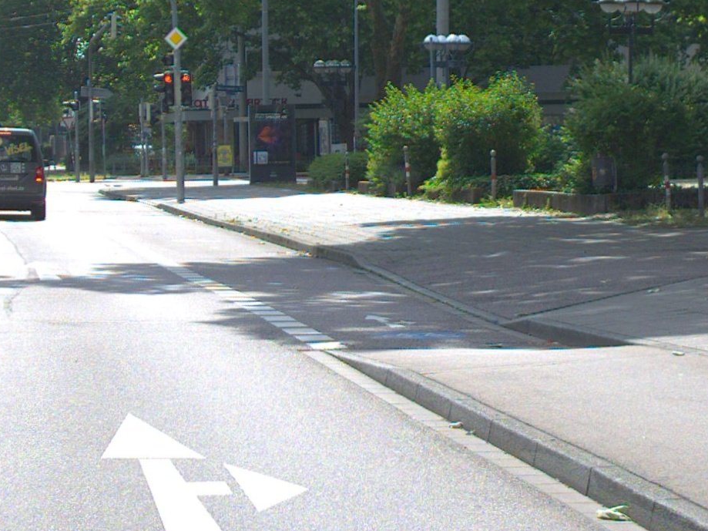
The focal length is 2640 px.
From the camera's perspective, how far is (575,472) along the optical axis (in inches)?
467

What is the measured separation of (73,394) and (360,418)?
1.99 meters

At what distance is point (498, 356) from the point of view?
17.5m

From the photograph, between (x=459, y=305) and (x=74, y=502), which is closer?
(x=74, y=502)

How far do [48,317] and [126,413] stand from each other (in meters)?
7.22

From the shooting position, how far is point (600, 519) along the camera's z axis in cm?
1075

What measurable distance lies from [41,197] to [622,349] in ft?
117

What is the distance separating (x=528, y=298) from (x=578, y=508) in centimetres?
1318

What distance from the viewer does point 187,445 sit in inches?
513

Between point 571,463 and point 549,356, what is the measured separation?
496cm

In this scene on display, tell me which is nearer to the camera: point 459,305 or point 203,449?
point 203,449

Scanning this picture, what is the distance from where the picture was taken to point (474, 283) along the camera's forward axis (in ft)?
87.5

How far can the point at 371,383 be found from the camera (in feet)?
53.9

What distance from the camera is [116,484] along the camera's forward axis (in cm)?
1143

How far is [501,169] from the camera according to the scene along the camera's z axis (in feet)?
173

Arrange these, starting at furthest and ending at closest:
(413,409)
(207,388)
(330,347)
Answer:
(330,347), (207,388), (413,409)

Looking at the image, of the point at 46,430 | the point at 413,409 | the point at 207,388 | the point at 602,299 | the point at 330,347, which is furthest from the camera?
the point at 602,299

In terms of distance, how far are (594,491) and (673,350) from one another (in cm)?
556

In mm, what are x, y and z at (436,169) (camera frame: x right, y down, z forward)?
(1776, -2053, 56912)

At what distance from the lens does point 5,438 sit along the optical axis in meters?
13.2

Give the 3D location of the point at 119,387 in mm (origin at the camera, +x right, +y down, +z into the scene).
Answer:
(-1418, 731, 15957)

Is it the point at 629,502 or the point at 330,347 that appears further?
the point at 330,347

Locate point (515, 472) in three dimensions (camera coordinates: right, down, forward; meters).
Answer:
(0.74, 0.95, 12.19)
